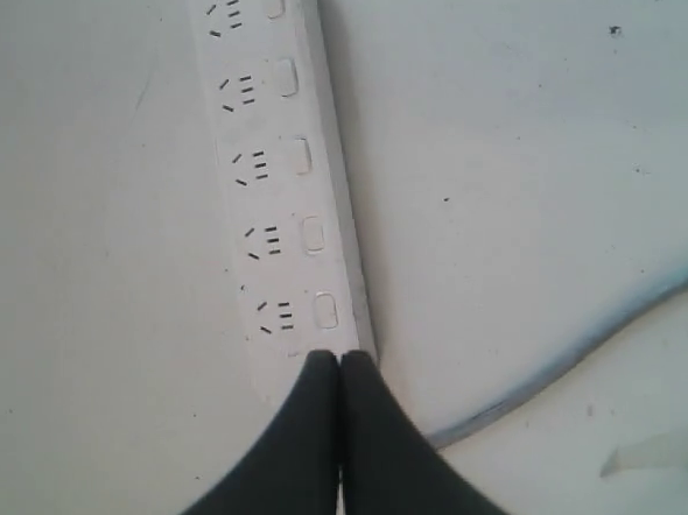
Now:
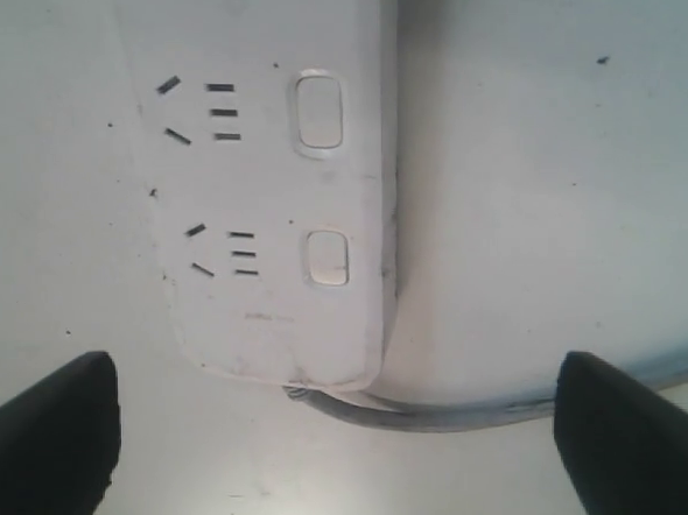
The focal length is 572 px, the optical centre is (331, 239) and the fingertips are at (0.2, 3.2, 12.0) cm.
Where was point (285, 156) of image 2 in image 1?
[300, 257]
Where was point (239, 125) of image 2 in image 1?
[279, 245]
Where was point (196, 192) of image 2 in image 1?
[262, 284]
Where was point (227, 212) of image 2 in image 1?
[276, 292]
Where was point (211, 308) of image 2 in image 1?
[270, 355]
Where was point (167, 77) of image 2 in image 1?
[248, 228]
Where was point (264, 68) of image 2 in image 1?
[288, 216]
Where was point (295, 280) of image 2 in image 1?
[311, 328]
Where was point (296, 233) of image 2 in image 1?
[309, 298]
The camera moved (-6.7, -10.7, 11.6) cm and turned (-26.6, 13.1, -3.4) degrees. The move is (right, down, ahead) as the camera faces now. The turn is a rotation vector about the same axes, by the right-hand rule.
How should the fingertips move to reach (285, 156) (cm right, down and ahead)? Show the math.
Match in image 1: (300, 257)
Lens distortion: small
Without the rotation = (300, 257) rotated by (26.6, -13.1, 3.4) degrees = (159, -39)
Disparity in y = -39 - 156 = -195 px
Pixels from centre = -39 - 239 = -278 px
Depth = (focal length * move down - pixels from centre * move ahead) / disparity = (572 * (-10.7) - (-278) * 11.6) / (-195) = (-6120.4 - (-3224.8)) / (-195) = -2895.6 / (-195) = 14.8 cm
Right of the camera = (x - centre x) * depth / focal length = (285 - 331) * 14.8 / 572 = -1.2 cm
Down from the camera = (y - centre y) * depth / focal length = (156 - 239) * 14.8 / 572 = -2.1 cm
From the fingertips = (right, down, depth) - fingertips = (-1.2, -2.1, 14.8) - (0.2, 3.2, 12.0) = (-1.4, -5.3, 2.8) cm
Between the fingers? no
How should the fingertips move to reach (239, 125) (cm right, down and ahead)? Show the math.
Match in image 1: (279, 245)
Lens distortion: small
Without the rotation = (279, 245) rotated by (26.6, -13.1, 3.4) degrees = (133, -57)
Disparity in y = -57 - 125 = -182 px
Pixels from centre = -57 - 239 = -296 px
Depth = (focal length * move down - pixels from centre * move ahead) / disparity = (572 * (-10.7) - (-296) * 11.6) / (-182) = (-6120.4 - (-3433.6)) / (-182) = -2686.8 / (-182) = 14.8 cm
Right of the camera = (x - centre x) * depth / focal length = (239 - 331) * 14.8 / 572 = -2.4 cm
Down from the camera = (y - centre y) * depth / focal length = (125 - 239) * 14.8 / 572 = -2.9 cm
From the fingertips = (right, down, depth) - fingertips = (-2.4, -2.9, 14.8) - (0.2, 3.2, 12.0) = (-2.6, -6.1, 2.8) cm
Between the fingers? no
